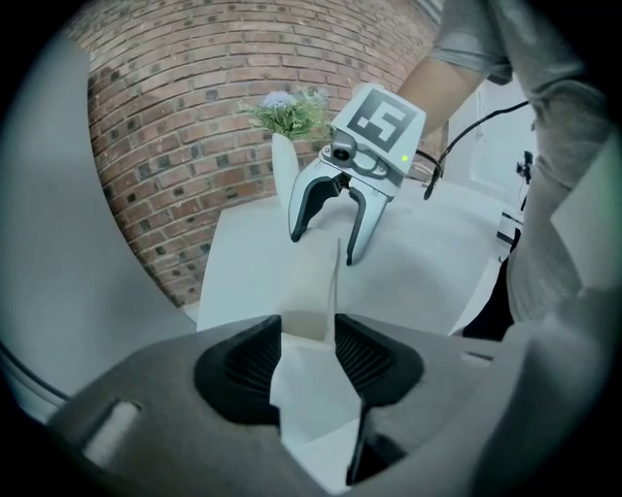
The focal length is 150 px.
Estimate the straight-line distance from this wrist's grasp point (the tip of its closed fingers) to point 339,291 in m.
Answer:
0.064

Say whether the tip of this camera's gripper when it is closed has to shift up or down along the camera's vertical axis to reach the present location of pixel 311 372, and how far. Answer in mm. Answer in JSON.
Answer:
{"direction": "down", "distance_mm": 55}

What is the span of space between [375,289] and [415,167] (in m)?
0.880

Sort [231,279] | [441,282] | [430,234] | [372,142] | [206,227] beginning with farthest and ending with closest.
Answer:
1. [206,227]
2. [430,234]
3. [231,279]
4. [441,282]
5. [372,142]

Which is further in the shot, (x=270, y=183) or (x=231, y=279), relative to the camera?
(x=270, y=183)

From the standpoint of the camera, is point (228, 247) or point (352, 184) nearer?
point (352, 184)

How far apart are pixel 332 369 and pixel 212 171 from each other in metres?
0.611

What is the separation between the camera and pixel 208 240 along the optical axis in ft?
1.761

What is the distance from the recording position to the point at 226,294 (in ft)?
0.576

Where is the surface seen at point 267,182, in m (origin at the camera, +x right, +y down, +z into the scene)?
(-0.170, -0.256, 0.540)

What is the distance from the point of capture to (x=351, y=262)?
19.1cm

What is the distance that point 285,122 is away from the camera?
0.286 meters

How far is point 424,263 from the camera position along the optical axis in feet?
0.608

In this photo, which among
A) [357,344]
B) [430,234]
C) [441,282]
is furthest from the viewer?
[430,234]

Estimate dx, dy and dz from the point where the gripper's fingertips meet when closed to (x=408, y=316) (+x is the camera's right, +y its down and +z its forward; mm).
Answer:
(93, 19, 16)

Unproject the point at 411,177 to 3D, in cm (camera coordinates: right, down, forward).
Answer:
(58.9, -40.8, 71.3)

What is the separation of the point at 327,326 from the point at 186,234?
24.68 inches

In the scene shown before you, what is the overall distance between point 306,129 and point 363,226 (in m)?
0.308

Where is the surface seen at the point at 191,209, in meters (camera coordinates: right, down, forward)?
(-0.441, -0.139, 0.450)

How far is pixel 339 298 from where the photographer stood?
0.528ft

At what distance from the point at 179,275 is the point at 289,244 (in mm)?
639

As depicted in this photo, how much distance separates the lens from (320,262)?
206 mm

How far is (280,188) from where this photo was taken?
40.6cm

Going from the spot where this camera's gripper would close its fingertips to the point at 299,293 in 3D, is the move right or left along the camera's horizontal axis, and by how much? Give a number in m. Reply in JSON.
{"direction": "left", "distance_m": 0.021}

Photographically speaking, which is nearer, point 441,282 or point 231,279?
point 441,282

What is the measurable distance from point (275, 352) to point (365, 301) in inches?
4.29

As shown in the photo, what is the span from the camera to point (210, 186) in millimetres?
448
